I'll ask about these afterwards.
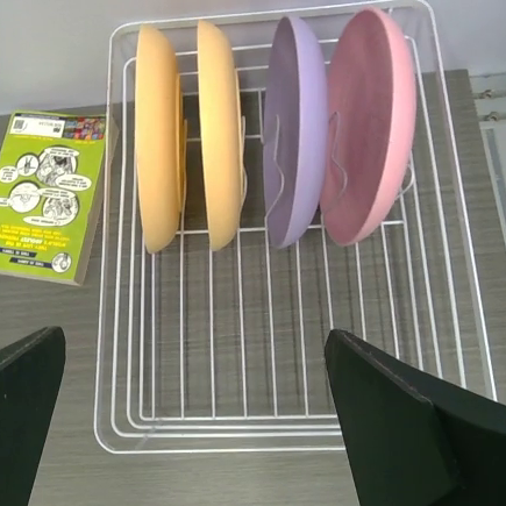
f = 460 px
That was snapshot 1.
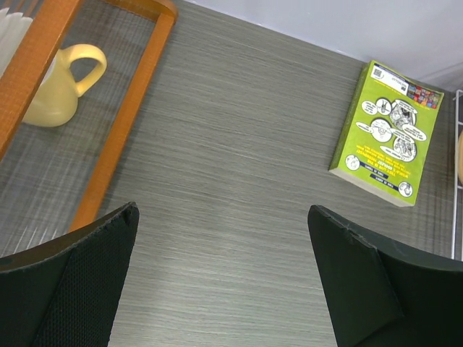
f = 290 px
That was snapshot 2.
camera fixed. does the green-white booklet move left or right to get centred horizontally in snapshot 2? Left.
